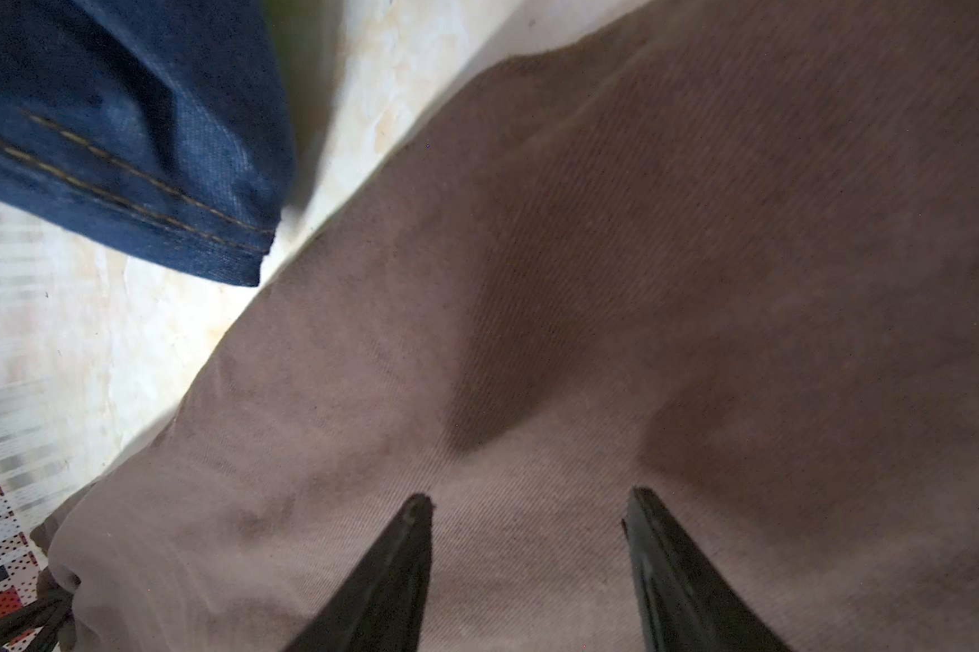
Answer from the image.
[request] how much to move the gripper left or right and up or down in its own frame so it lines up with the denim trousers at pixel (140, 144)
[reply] Go 89 mm left and 81 mm up.
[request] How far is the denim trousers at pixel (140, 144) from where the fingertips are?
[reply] Looks like 125 mm.
